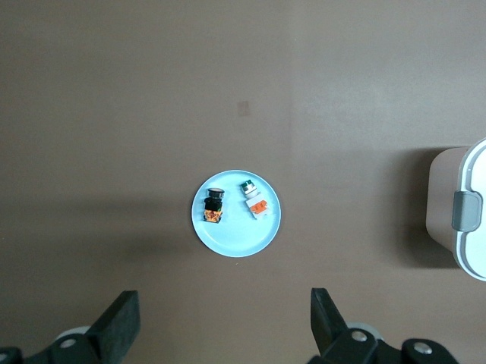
Query: width check, the light blue plate at pixel x=240, y=235 vs 8.8 cm: is it wider
Reply YES or NO.
Result: YES
